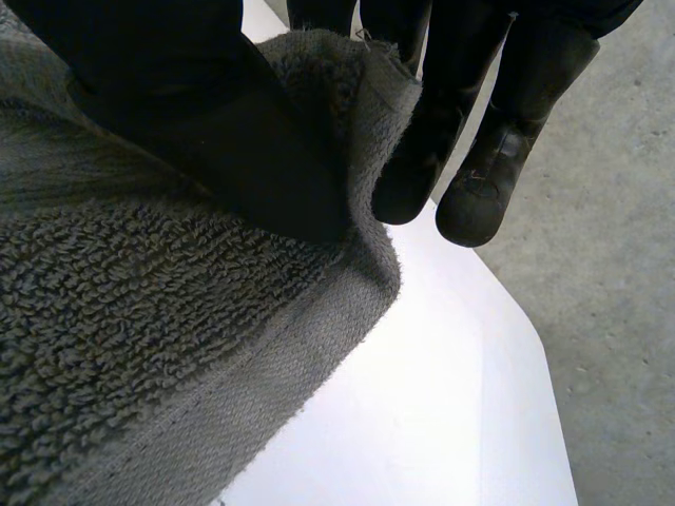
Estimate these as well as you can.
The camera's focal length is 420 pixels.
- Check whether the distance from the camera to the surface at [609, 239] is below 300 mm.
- No.
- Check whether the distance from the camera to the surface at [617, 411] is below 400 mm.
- No.
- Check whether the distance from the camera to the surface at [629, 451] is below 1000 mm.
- Yes.
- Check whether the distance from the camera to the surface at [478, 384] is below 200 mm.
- No.
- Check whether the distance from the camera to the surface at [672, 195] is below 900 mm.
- Yes.
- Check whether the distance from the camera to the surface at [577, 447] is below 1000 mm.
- Yes.
